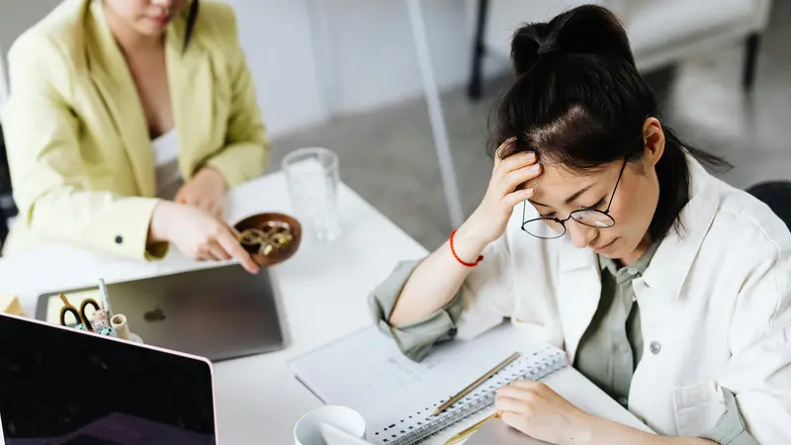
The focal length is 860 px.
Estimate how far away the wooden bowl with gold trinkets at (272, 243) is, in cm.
142.9
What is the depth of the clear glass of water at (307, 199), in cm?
154.0
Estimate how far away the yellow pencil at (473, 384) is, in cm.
112.5
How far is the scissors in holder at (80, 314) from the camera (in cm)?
113.7
